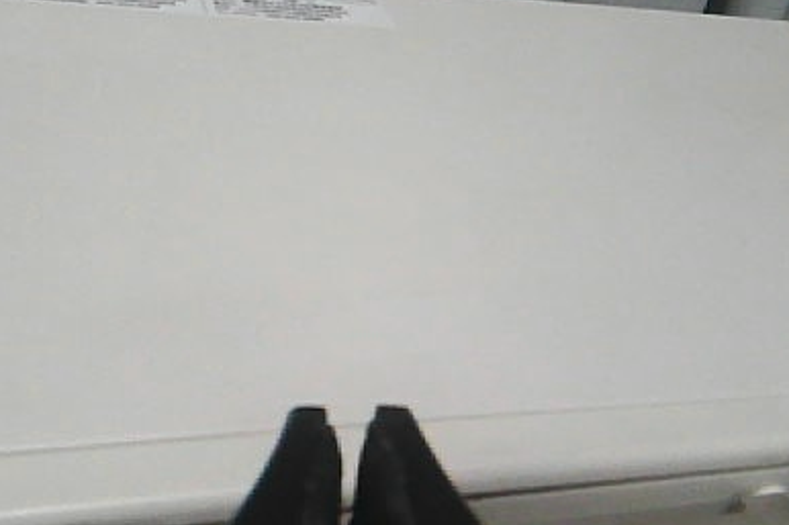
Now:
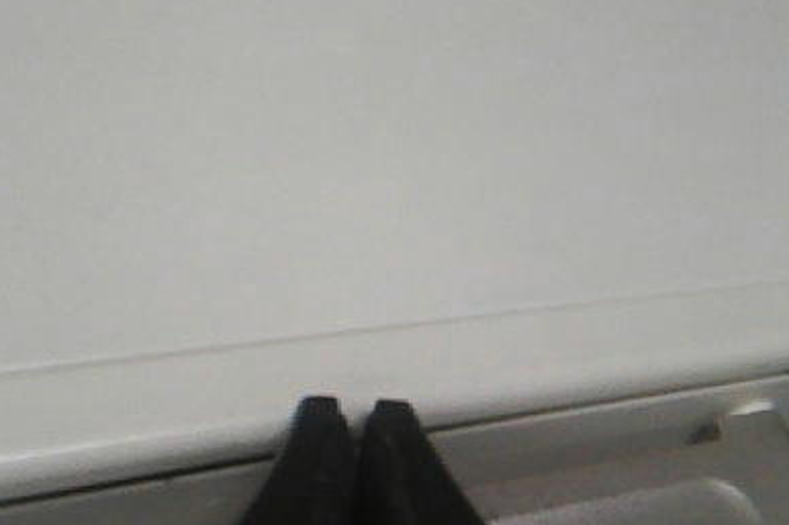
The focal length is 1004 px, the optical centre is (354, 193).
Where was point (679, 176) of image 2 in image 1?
[716, 314]
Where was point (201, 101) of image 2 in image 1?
[364, 247]
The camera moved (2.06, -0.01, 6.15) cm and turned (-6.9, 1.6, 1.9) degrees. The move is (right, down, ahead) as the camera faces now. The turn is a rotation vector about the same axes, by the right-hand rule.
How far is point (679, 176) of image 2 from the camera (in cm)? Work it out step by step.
In image 1: (716, 314)
Lens distortion: small
Corrected for the turn = (716, 314) rotated by (6.9, -1.6, -1.9) degrees = (684, 181)
Parallax in x = 684 - 679 = 5 px, too small to triangulate
Depth by eye ≈ 17.8 cm
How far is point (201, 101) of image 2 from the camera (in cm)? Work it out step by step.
In image 1: (364, 247)
Lens distortion: small
Corrected for the turn = (364, 247) rotated by (6.9, -1.6, -1.9) degrees = (336, 126)
Parallax in x = 336 - 201 = 135 px
Pixels from centre = 336 - 354 = -18 px
Depth = (focal length · move right - pixels from centre · move ahead) / parallax = (1004 · 2.06 - (-18) · 6.15) / 135 = (2068.24 - (-110.7)) / 135 = 2178.94 / 135 = 16.1 cm
